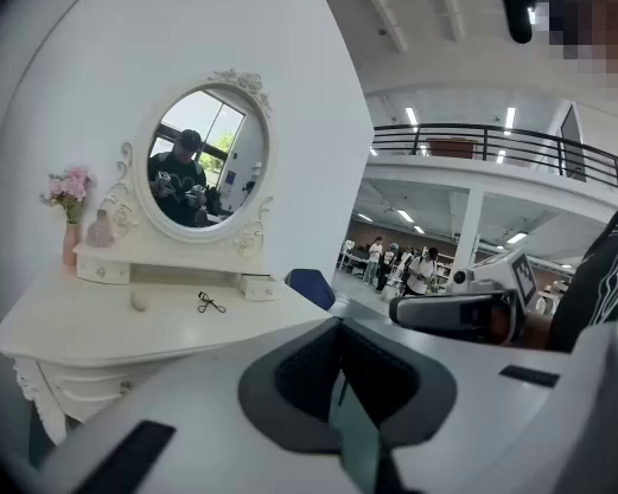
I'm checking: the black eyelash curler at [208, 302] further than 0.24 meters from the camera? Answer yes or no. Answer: yes
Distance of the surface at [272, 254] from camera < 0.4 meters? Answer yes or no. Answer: no
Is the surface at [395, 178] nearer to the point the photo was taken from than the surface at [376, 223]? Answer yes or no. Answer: yes
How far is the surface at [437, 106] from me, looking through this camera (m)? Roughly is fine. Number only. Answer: 2.7
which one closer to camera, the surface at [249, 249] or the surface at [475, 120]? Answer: surface at [249, 249]
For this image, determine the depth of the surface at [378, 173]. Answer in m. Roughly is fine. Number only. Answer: 3.1
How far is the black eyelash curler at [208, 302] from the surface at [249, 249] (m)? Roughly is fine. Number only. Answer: 0.3
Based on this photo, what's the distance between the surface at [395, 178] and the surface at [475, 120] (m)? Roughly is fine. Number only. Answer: 2.7
